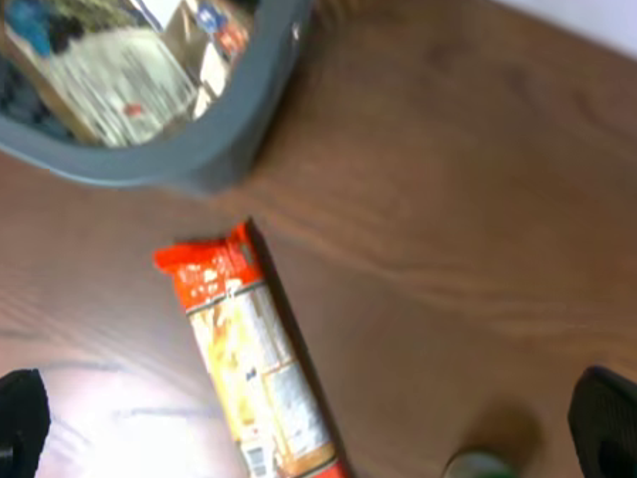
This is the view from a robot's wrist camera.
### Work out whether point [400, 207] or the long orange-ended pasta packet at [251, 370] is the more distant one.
Point [400, 207].

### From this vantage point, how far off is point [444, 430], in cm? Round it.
46 centimeters.

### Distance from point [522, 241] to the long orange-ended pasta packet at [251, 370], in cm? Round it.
31 centimeters.

